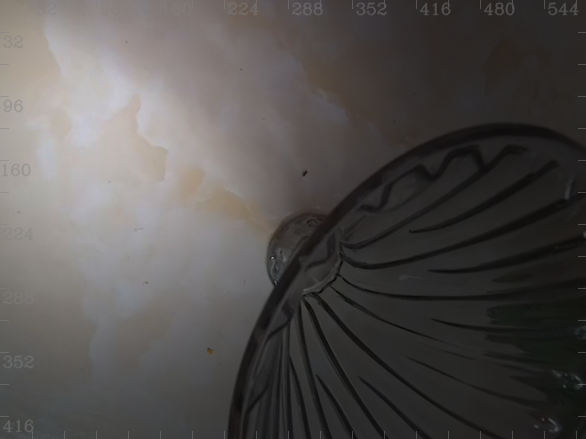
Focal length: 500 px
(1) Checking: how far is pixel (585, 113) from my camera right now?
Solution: 22.0 cm
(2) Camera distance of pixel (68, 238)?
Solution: 14.9 cm
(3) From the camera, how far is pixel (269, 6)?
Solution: 15.5 cm
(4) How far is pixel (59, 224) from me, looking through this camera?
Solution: 14.7 cm
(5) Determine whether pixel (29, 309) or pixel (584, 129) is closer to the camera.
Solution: Pixel (29, 309)
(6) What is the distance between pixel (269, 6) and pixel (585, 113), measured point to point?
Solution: 15.2 cm
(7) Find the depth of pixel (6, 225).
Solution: 14.1 cm
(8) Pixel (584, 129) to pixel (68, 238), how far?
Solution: 21.5 cm
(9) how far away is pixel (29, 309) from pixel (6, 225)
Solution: 2.6 cm
